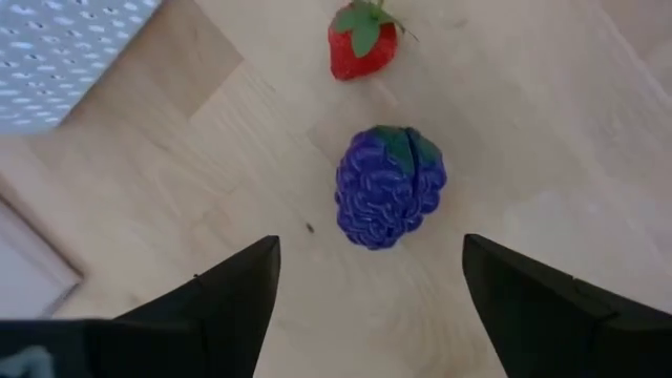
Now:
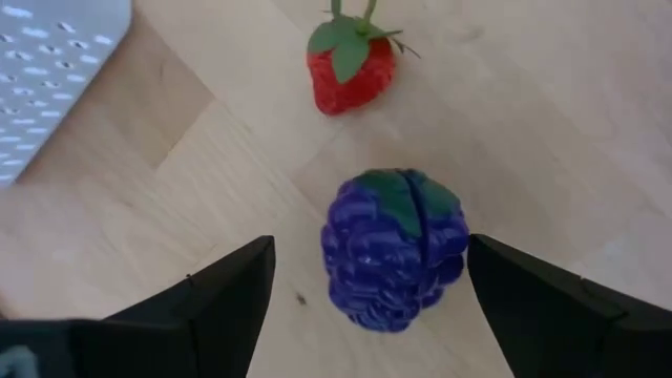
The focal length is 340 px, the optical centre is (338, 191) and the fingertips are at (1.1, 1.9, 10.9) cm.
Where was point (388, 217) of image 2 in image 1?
[392, 159]
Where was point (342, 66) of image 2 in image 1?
[359, 44]
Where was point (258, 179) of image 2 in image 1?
[278, 129]
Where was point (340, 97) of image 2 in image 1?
[353, 67]
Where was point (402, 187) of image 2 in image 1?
[403, 139]
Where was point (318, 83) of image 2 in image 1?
[336, 55]
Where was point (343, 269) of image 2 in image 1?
[354, 196]
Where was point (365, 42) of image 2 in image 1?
[377, 25]
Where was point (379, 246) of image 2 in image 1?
[383, 180]
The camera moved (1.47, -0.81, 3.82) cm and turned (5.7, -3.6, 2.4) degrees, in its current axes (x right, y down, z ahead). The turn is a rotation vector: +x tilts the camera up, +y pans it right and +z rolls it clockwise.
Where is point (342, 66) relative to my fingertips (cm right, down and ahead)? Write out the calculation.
In image 1: (359, 44)
Lens distortion: small
Without the rotation = (359, 44) rotated by (-5.7, 3.6, -2.4) degrees = (374, 81)
Parallax in x = 374 - 342 = 32 px
Pixels from centre = 374 - 338 = 36 px
Depth = (focal length * move right - pixels from centre * move ahead) / parallax = (340 * 1.47 - 36 * 3.82) / 32 = (499.8 - 137.52) / 32 = 362.28 / 32 = 11.3 cm
Right of the camera = (x - centre x) * depth / focal length = (342 - 338) * 11.3 / 340 = 0.1 cm
Down from the camera = (y - centre y) * depth / focal length = (66 - 191) * 11.3 / 340 = -4.2 cm
Offset = (right, down, depth) - fingertips = (0.1, -4.2, 11.3) - (1.1, 1.9, 10.9) = (-1.0, -6.1, 0.4) cm
Is that point where the fingertips would close? no
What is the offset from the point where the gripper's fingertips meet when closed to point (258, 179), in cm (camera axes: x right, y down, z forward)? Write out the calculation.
In image 1: (278, 129)
Lens distortion: small
Without the rotation = (278, 129) rotated by (-5.7, 3.6, -2.4) degrees = (299, 166)
Parallax in x = 299 - 258 = 41 px
Pixels from centre = 299 - 338 = -39 px
Depth = (focal length * move right - pixels from centre * move ahead) / parallax = (340 * 1.47 - (-39) * 3.82) / 41 = (499.8 - (-148.98)) / 41 = 648.78 / 41 = 15.8 cm
Right of the camera = (x - centre x) * depth / focal length = (258 - 338) * 15.8 / 340 = -3.7 cm
Down from the camera = (y - centre y) * depth / focal length = (179 - 191) * 15.8 / 340 = -0.6 cm
Offset = (right, down, depth) - fingertips = (-3.7, -0.6, 15.8) - (1.1, 1.9, 10.9) = (-4.8, -2.5, 4.9) cm
Is that point where the fingertips would close? no
